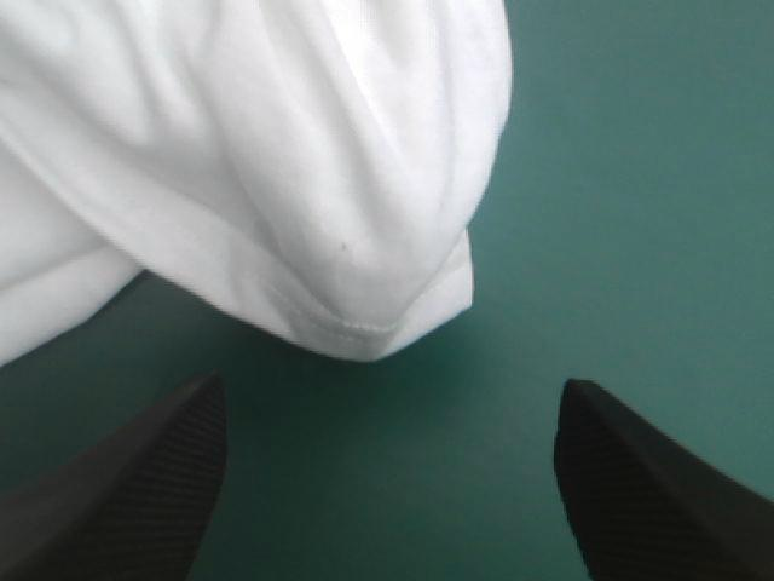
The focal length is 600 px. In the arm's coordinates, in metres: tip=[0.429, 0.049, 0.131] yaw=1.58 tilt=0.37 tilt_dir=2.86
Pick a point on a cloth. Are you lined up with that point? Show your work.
Cloth: pixel (178, 172)
Where the gripper would land: (370, 372)
Error right in the picture ≈ -0.052 m
Error up in the picture ≈ 0.053 m
Picture right, in the arm's axes = (cos(yaw), sin(yaw)) = (cos(1.58), sin(1.58)) = (-0.009, 1.000)
Picture up, in the arm's axes = (-sin(yaw), cos(yaw)) = (-1.000, -0.009)
Move = error right * picture right + error up * picture up = -0.052 * (-0.009, 1.000) + 0.053 * (-1.000, -0.009) = (-0.053, -0.052) m
New position = tip + move = (0.429, 0.049) + (-0.053, -0.052) = (0.376, -0.003) m
Length of the move = sqrt((-0.053)^2 + (-0.052)^2) = 0.074 m
Lined up (within 0.02 m)? 0.074 >= 0.02, so no
